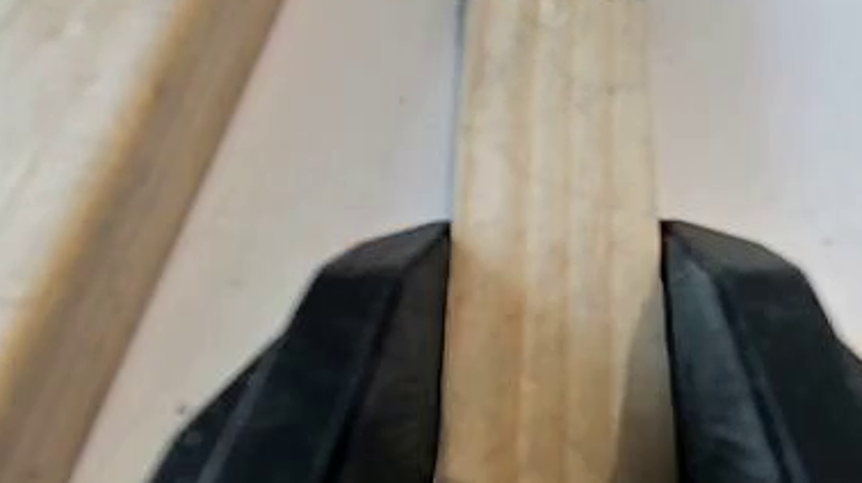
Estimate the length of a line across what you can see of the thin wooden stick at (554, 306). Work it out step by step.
Actual size ≈ 2.7 cm
Edge pixels: (448, 306), (662, 306)
Apparent size = 662 - 448 = 214 px
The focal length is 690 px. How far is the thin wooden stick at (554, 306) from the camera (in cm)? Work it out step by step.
Depth = focal length · actual size / apparent size = 690 · 2.7 / 214 = 8.7 cm
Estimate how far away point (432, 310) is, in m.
0.082
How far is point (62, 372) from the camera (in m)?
0.085
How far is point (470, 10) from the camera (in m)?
0.108
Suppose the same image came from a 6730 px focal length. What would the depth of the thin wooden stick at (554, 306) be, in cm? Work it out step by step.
Depth = focal length · actual size / apparent size = 6730 · 2.7 / 214 = 84.9 cm
